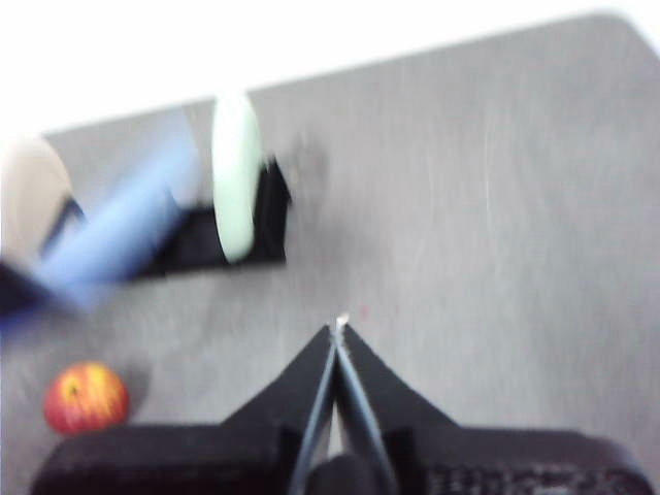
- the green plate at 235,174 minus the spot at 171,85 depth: -40.3 centimetres
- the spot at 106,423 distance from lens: 46.4 centimetres
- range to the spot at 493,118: 67.5 centimetres
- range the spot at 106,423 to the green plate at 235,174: 27.9 centimetres
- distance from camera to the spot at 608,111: 63.3 centimetres
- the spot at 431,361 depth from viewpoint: 46.9 centimetres
